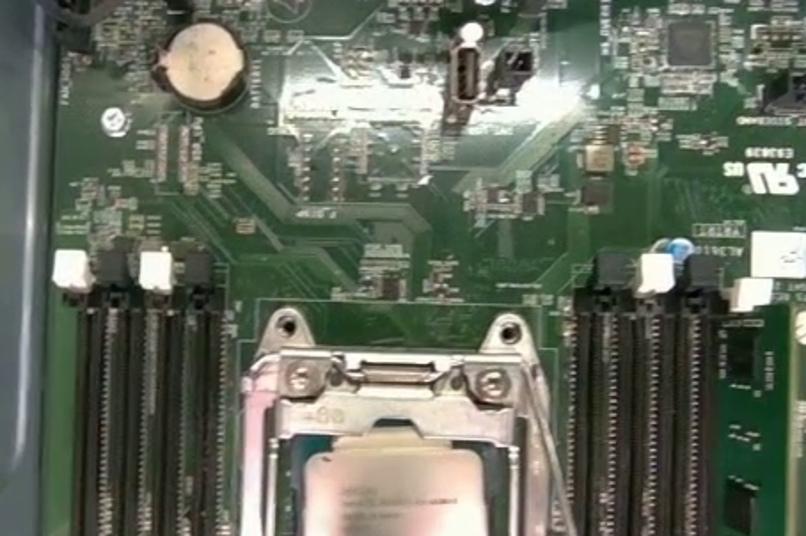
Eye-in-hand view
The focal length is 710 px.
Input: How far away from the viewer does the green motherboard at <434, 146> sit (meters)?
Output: approx. 0.179 meters
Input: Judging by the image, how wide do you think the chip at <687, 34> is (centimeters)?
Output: approx. 1.2 centimeters
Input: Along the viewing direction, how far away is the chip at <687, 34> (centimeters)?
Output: approx. 17.6 centimeters
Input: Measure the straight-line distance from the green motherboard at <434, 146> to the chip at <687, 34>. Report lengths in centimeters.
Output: approx. 7.0 centimeters
